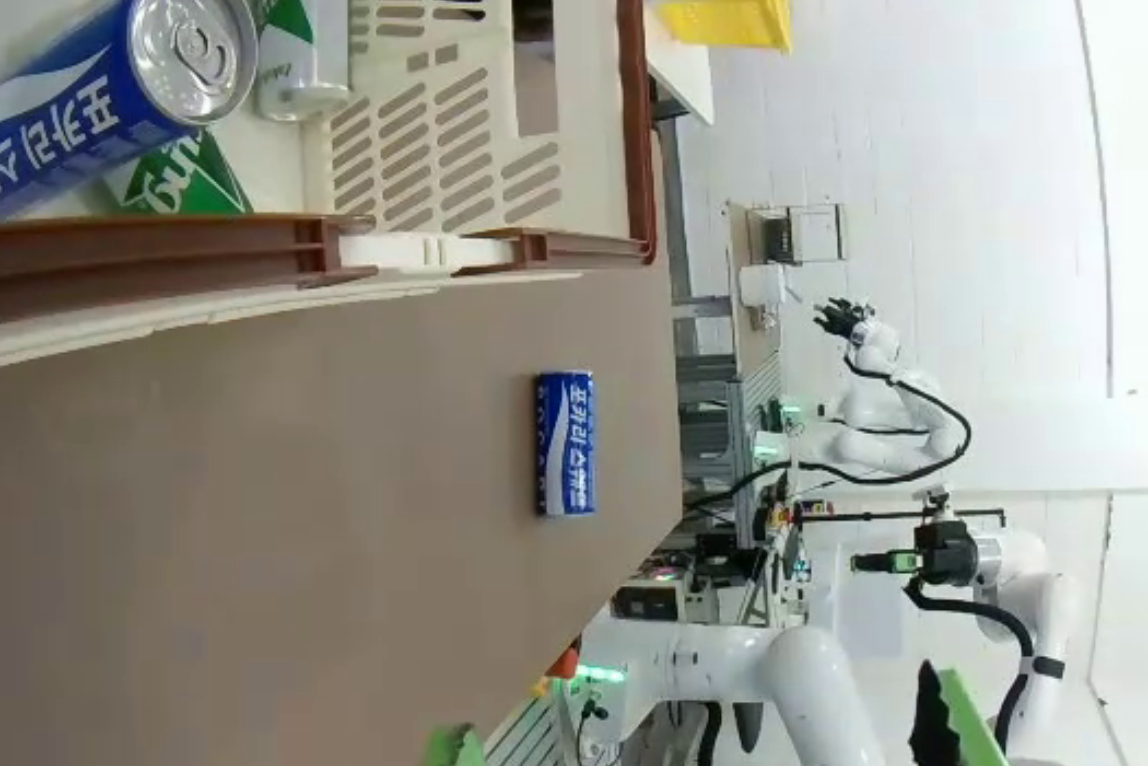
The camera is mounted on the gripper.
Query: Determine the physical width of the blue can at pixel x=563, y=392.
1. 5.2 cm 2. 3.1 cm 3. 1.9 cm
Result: 1
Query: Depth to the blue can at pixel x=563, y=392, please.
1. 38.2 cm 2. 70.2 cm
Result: 2
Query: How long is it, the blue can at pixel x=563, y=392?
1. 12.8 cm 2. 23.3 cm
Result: 1
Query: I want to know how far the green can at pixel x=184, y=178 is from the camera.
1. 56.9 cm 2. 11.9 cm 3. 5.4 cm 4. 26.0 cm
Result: 4
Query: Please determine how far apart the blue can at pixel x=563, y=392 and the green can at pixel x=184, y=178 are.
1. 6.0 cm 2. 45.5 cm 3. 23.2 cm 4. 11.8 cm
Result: 2
